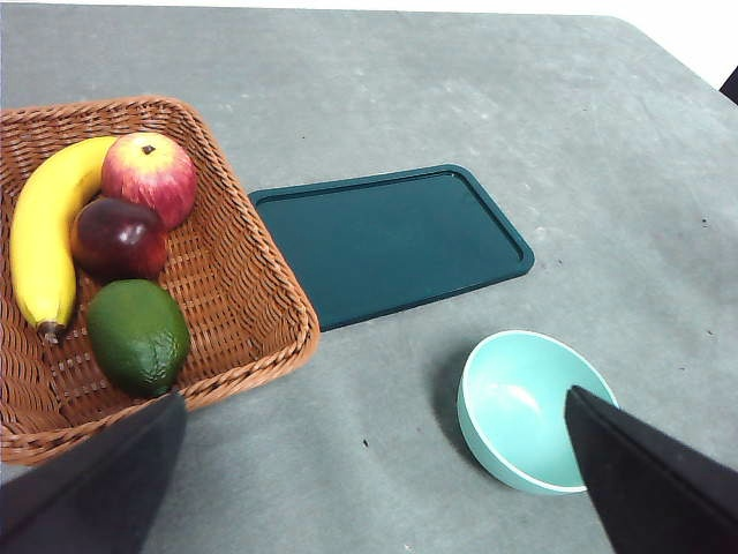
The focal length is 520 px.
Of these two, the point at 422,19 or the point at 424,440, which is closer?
the point at 424,440

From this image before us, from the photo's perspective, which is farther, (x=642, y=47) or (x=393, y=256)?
(x=642, y=47)

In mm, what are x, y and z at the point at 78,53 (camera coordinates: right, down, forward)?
(-328, -246, 577)

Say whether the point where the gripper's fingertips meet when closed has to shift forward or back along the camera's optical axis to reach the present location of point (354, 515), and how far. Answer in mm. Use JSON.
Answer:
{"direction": "forward", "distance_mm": 222}

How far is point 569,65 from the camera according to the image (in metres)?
0.871

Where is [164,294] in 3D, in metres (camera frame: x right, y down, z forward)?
(-0.142, 0.012, 0.349)

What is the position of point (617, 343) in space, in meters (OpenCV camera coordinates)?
(0.229, 0.063, 0.501)

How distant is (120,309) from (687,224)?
64.6 centimetres

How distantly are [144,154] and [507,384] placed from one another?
339mm

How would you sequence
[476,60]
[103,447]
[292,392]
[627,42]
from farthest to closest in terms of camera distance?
[627,42], [476,60], [292,392], [103,447]

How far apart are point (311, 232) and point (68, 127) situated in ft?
0.709

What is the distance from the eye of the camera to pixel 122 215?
1.180ft

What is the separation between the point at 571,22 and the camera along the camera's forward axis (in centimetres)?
99.1

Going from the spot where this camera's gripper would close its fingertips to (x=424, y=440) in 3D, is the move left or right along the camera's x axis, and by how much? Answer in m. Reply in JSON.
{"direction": "right", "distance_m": 0.034}

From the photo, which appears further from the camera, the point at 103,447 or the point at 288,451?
the point at 288,451

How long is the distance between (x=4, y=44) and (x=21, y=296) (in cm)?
38.3

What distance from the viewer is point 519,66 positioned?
0.824m

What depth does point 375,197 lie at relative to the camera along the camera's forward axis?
54.3 centimetres

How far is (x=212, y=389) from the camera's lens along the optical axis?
313mm

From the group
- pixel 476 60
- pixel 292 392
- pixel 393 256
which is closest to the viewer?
pixel 292 392

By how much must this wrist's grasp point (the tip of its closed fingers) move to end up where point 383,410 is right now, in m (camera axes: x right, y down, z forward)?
(0.004, 0.071, 0.274)

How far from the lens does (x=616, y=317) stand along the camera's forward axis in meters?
0.522

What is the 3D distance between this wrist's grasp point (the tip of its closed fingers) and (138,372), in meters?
0.246

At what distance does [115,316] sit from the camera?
0.325 metres

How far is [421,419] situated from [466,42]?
2.143ft

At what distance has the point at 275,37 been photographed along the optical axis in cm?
69.8

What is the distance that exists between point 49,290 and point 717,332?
602 mm
